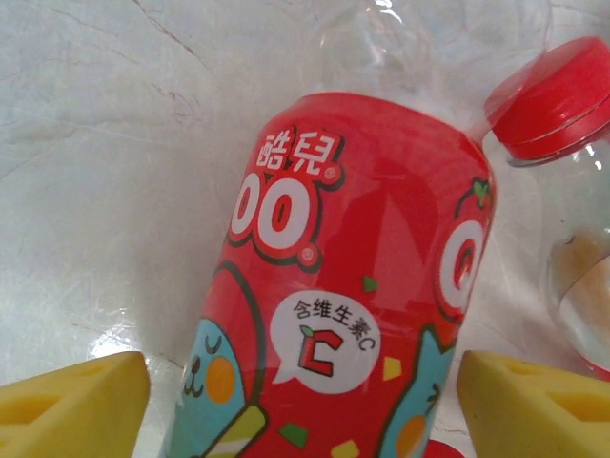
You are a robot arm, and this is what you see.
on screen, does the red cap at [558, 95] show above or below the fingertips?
The red cap at [558, 95] appears above the fingertips in the picture.

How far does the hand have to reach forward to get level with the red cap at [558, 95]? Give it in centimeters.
Estimated 2.4 cm.

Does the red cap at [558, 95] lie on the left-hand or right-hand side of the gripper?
The answer is right.

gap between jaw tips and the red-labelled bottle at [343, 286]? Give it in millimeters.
The red-labelled bottle at [343, 286] is 35 mm away.

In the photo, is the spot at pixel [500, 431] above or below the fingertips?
In the photo, the spot at pixel [500, 431] is below the fingertips.

